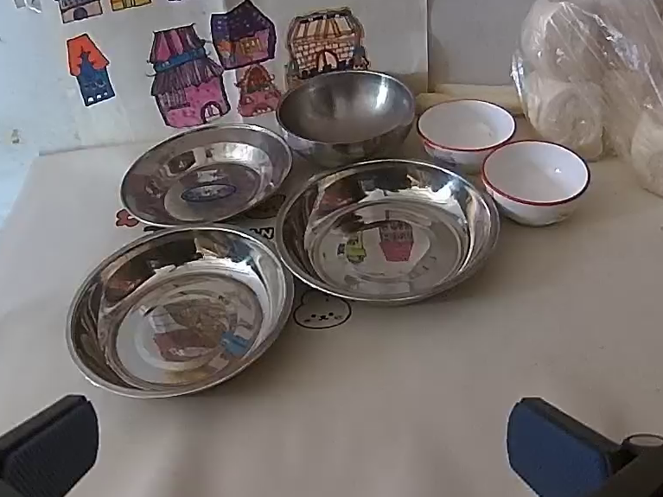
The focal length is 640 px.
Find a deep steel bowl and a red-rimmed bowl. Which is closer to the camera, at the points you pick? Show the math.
Deep steel bowl: at (335, 117), depth ≈ 59.3 cm
Red-rimmed bowl: at (537, 183), depth ≈ 50.4 cm
Compare the depths: 50.4 < 59.3
Closer to the camera: red-rimmed bowl
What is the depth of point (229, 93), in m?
0.646
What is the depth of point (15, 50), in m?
0.610
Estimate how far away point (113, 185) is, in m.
0.625
